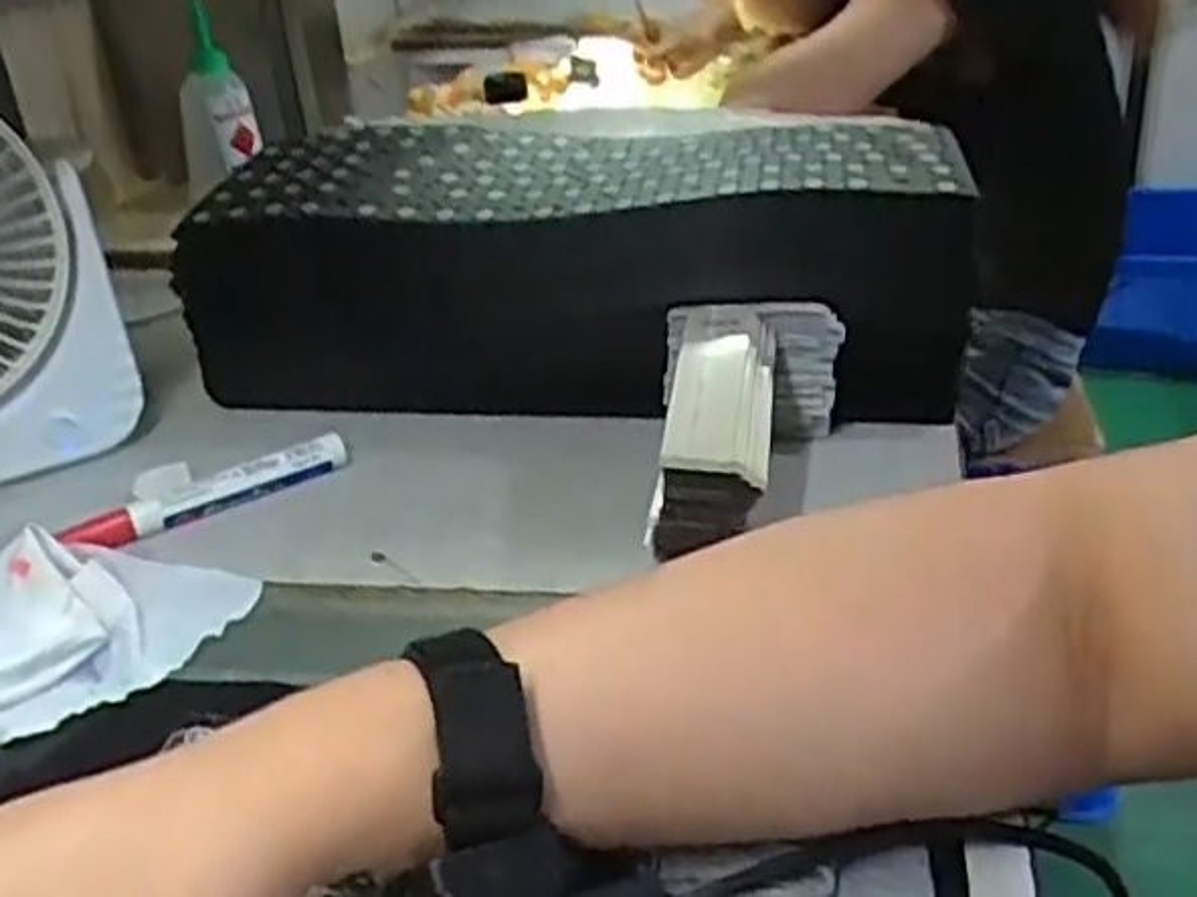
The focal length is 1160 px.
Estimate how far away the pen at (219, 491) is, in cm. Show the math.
Edges: (63, 542), (345, 445)
Real size parallel to the image plane ≈ 13.4 cm
Size in pixels = √((345 − 63)² + (542 − 445)²) = 298 px
Depth = focal length × real size ÷ size in pixels = 1160 × 13.4 ÷ 298 = 52.2 cm
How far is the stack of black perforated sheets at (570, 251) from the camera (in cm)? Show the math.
Edges: (170, 267), (970, 267)
Real size parallel to the image plane ≈ 40.2 cm
Size in pixels = 970 − 170 = 800 px
Depth = focal length × real size ÷ size in pixels = 1160 × 40.2 ÷ 800 = 58.3 cm
